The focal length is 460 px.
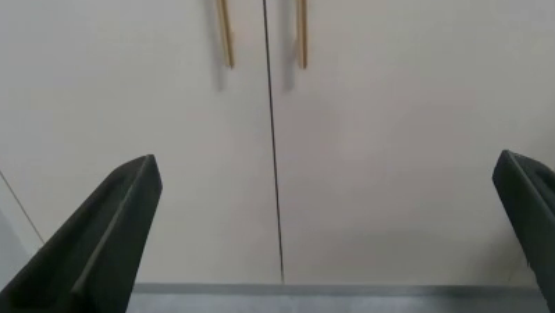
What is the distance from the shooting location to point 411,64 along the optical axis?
536 millimetres

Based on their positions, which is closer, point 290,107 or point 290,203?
point 290,107

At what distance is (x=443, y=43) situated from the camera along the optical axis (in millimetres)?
517

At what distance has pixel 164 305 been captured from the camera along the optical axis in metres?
0.950

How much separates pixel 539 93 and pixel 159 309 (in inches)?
31.41

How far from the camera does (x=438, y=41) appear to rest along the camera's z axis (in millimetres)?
515

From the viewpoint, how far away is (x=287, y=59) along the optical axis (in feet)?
1.769

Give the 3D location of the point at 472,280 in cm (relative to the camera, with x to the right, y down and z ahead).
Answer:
(36.1, 22.9, 81.3)

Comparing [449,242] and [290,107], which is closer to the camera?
[290,107]

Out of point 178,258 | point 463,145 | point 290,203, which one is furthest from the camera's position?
point 178,258

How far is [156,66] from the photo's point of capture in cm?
55.0

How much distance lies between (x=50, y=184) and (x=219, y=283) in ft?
1.112

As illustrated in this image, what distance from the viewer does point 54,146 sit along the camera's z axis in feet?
2.078

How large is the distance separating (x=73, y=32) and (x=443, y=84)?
43.3cm

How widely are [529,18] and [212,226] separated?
52.4cm

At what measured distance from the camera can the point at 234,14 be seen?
1.662 feet

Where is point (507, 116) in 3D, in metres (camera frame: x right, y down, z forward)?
(0.296, -0.052, 0.577)

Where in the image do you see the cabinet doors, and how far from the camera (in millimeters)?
(262, 113), 591 millimeters
